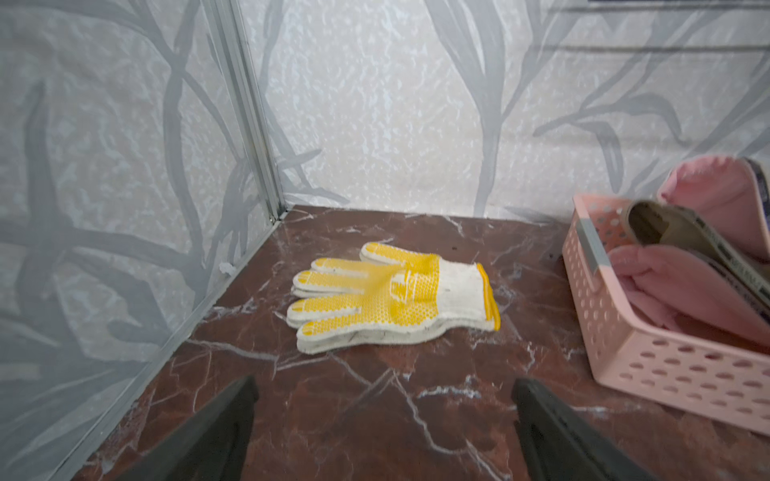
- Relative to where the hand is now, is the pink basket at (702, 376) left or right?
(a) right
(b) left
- (a) right
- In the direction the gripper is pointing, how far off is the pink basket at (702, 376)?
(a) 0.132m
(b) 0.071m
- (b) 0.071m
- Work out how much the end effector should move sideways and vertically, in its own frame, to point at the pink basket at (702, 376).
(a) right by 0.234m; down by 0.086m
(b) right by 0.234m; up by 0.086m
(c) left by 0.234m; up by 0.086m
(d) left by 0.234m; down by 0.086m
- (a) right by 0.234m; down by 0.086m
